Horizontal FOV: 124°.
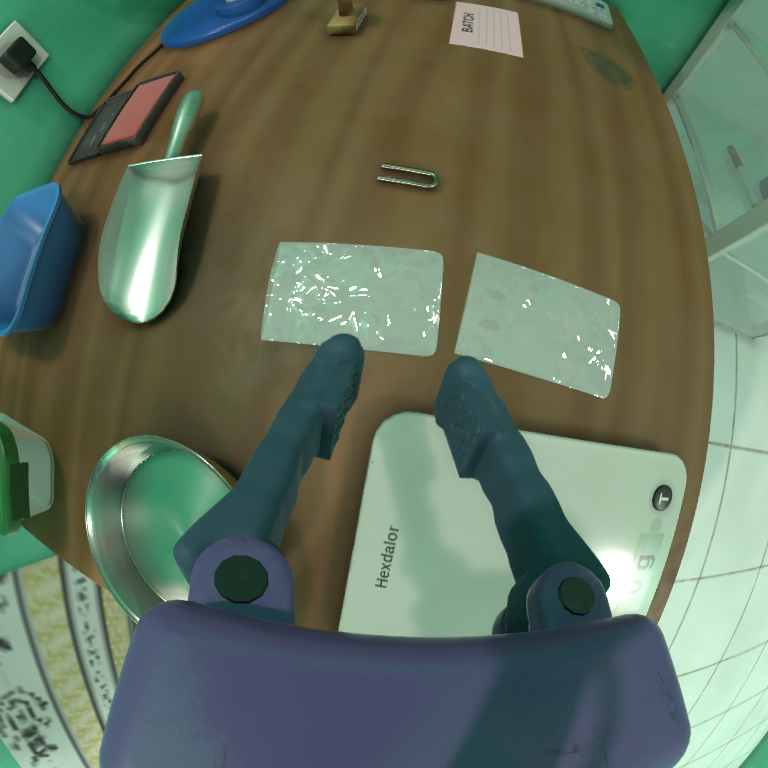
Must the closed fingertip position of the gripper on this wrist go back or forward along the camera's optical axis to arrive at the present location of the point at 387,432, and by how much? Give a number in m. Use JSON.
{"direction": "forward", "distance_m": 0.056}

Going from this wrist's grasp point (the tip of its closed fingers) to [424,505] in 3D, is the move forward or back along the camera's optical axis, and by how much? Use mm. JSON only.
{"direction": "forward", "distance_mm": 52}

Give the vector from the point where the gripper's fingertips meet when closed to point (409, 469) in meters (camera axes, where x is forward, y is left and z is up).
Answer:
(0.054, -0.007, -0.048)

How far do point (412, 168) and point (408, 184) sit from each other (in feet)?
0.047

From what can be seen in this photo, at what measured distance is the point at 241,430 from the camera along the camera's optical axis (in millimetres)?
215

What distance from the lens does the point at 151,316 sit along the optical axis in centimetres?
22.4

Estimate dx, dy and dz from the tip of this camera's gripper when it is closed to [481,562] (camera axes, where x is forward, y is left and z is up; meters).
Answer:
(0.047, -0.050, -0.105)

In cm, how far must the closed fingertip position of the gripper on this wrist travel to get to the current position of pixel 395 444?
6.5

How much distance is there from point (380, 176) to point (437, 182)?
40 millimetres

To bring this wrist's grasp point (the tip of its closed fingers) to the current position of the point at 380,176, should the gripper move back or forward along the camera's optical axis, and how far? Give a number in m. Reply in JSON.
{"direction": "forward", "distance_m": 0.083}

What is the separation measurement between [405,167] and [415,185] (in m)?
0.017

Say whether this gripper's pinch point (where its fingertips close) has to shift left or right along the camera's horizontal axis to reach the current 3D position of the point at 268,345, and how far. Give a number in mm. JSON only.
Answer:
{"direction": "left", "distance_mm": 80}

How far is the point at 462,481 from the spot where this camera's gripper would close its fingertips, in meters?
0.084

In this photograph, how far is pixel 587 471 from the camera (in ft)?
0.600

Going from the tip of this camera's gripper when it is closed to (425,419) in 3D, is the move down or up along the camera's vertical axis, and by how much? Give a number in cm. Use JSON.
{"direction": "down", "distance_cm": 2.1}

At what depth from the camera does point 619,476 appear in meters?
0.181

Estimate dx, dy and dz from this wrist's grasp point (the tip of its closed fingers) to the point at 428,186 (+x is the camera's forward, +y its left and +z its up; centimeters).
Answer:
(8.1, -2.4, 13.4)

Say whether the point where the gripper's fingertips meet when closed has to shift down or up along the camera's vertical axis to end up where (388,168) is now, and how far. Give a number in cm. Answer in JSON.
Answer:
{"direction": "up", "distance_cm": 15.2}

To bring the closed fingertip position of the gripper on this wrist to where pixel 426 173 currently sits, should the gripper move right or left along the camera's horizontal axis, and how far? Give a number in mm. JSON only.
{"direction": "right", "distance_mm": 23}

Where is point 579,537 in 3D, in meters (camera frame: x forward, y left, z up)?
(0.072, -0.048, -0.037)
